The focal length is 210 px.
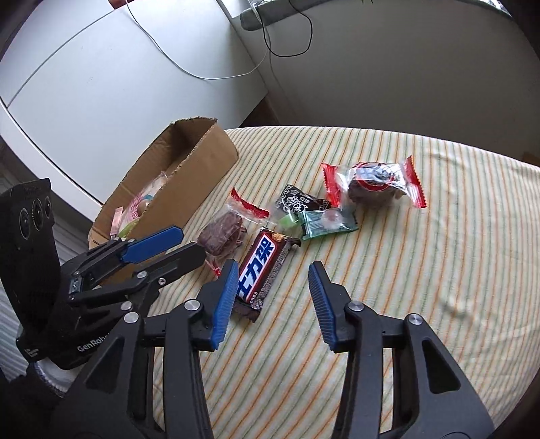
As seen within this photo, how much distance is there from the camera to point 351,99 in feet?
1.709

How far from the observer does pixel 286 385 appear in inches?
4.42

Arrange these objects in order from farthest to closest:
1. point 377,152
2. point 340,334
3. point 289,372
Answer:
point 377,152 > point 289,372 > point 340,334

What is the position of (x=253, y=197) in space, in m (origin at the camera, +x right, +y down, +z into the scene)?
(-0.019, -0.017, 0.224)

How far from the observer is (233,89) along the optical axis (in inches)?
21.35

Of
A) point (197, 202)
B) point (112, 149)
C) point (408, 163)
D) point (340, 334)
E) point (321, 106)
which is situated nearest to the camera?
point (340, 334)

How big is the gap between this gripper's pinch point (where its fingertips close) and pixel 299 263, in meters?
0.042

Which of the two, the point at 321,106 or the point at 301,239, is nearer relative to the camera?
the point at 301,239

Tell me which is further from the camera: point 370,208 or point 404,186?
point 370,208

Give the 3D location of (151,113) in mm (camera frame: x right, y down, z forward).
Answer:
(-266, -223, 370)

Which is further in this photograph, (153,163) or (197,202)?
(153,163)

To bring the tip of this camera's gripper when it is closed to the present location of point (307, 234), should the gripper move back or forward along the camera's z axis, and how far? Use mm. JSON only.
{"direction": "forward", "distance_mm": 36}

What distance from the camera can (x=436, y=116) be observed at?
39.8 cm

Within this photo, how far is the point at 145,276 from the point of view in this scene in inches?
4.09

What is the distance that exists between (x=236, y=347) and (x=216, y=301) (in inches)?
3.70

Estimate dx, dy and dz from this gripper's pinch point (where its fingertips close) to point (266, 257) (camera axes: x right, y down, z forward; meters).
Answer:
(-0.005, -0.003, 0.029)

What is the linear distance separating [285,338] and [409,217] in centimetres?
13.6

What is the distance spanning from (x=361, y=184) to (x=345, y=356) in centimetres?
12.5

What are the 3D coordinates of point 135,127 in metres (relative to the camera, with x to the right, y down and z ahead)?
(-0.290, -0.184, 0.350)

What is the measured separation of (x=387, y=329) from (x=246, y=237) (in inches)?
6.04

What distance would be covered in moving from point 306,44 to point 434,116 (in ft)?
1.346

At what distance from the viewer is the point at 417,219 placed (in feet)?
0.457

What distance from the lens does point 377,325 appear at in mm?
62

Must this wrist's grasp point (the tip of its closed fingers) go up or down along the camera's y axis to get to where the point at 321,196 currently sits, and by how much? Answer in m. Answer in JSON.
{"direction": "up", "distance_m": 0.052}

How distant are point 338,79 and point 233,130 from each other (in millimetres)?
389

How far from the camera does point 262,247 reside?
163 millimetres

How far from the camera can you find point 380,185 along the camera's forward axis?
0.455ft
